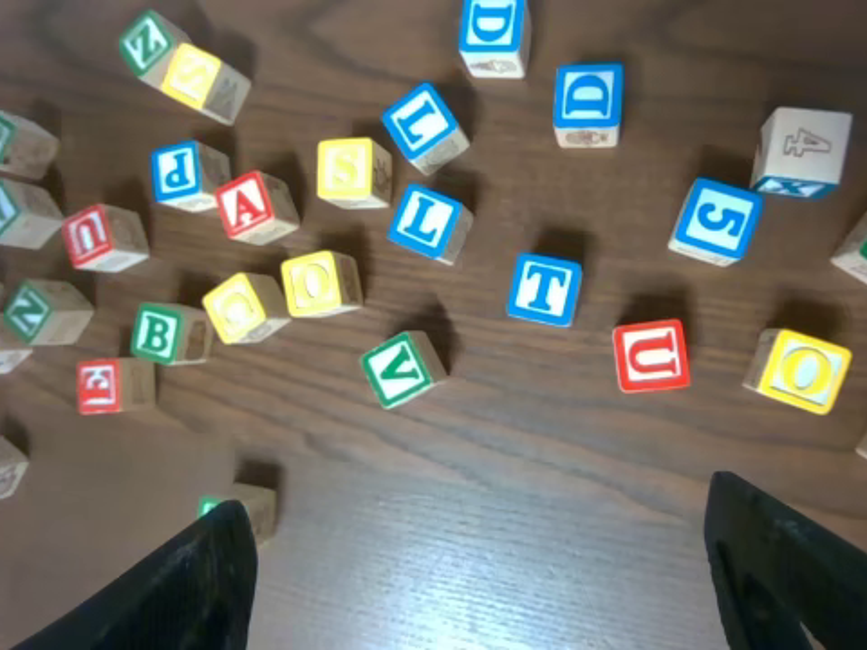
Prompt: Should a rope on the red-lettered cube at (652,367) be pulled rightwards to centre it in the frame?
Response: no

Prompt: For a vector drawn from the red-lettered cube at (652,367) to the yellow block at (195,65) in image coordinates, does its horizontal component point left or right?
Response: left

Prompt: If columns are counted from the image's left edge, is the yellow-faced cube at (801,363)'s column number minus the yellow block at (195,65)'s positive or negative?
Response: positive

